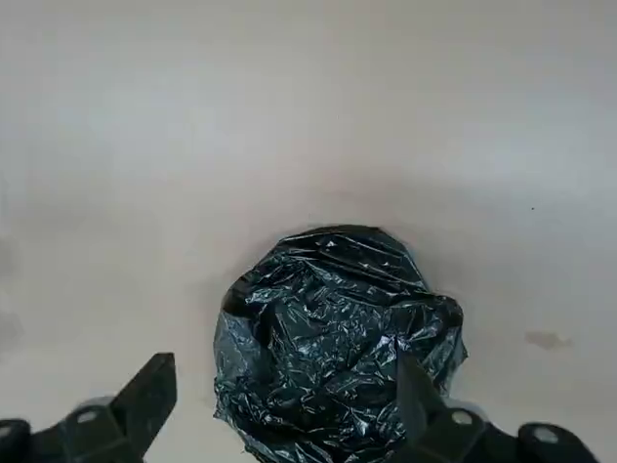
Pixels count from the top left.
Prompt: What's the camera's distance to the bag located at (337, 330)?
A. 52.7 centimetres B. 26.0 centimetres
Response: A. 52.7 centimetres

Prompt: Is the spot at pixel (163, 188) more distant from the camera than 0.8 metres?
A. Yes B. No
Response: B. No

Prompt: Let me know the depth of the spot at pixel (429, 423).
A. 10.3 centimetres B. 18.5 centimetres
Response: A. 10.3 centimetres

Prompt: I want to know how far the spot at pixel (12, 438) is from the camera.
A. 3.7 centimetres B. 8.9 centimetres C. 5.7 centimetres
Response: B. 8.9 centimetres

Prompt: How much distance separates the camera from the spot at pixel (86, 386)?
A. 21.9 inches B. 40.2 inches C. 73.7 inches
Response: A. 21.9 inches

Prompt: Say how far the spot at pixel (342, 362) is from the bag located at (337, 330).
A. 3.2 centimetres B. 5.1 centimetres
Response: B. 5.1 centimetres

